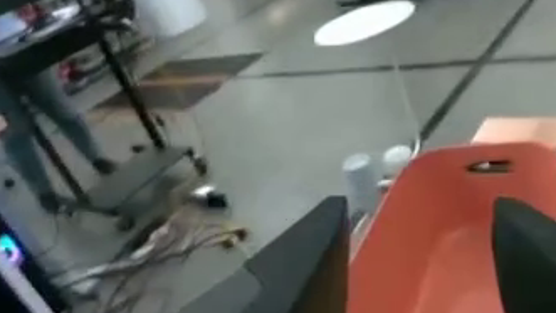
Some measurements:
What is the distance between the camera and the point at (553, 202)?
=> 0.556 meters
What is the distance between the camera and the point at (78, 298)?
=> 2.468 meters
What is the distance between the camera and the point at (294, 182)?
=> 2.546 meters
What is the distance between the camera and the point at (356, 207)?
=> 2.133 meters
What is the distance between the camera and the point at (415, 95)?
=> 2.800 meters
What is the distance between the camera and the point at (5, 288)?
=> 1.159 meters
